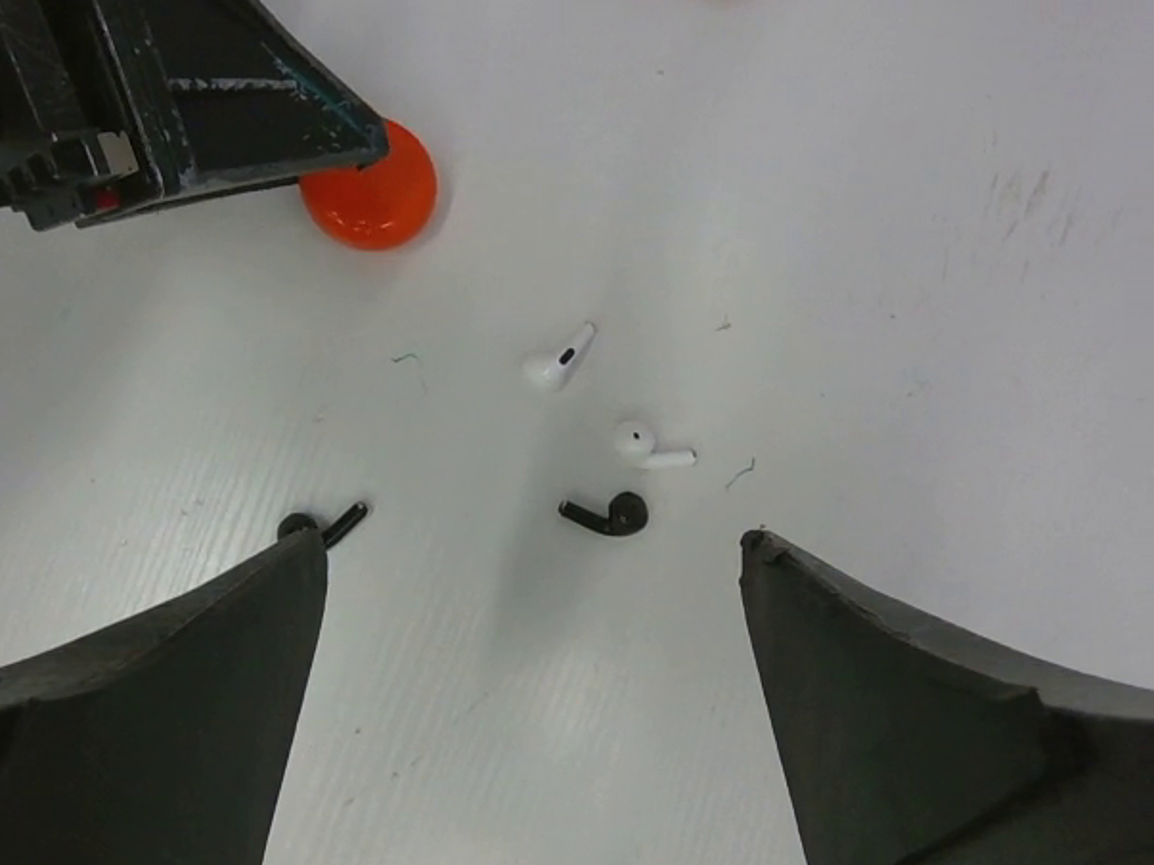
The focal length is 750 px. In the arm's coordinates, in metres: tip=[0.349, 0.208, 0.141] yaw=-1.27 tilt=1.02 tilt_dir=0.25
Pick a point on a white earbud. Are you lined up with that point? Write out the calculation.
White earbud: pixel (548, 372)
Where the gripper would land if lowered vertically: (503, 551)
Gap right in the picture ≈ 0.015 m
Gap up in the picture ≈ 0.065 m
Picture right, in the arm's axes = (cos(yaw), sin(yaw)) = (cos(-1.27), sin(-1.27)) = (0.296, -0.955)
Picture up, in the arm's axes = (-sin(yaw), cos(yaw)) = (0.955, 0.296)
Move = gap right × picture right + gap up × picture up = 0.015 × (0.296, -0.955) + 0.065 × (0.955, 0.296) = (0.067, 0.005) m
Goal = tip + move = (0.349, 0.208) + (0.067, 0.005) = (0.416, 0.213) m
Length of the move = √(0.067² + 0.005²) = 0.067 m
Lined up (within 0.02 m)? 0.067 ≥ 0.02, so no
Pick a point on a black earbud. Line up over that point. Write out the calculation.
Black earbud: pixel (628, 508)
Where the gripper would land if lowered vertically: (503, 551)
Gap right in the picture ≈ 0.046 m
Gap up in the picture ≈ 0.016 m
Picture right, in the arm's axes = (cos(yaw), sin(yaw)) = (cos(-1.27), sin(-1.27)) = (0.296, -0.955)
Picture up, in the arm's axes = (-sin(yaw), cos(yaw)) = (0.955, 0.296)
Move = gap right × picture right + gap up × picture up = 0.046 × (0.296, -0.955) + 0.016 × (0.955, 0.296) = (0.029, -0.039) m
Goal = tip + move = (0.349, 0.208) + (0.029, -0.039) = (0.378, 0.169) m
Length of the move = √(0.029² + (-0.039)²) = 0.049 m
Lined up before the move (within 0.02 m)? 0.049 ≥ 0.02, so no
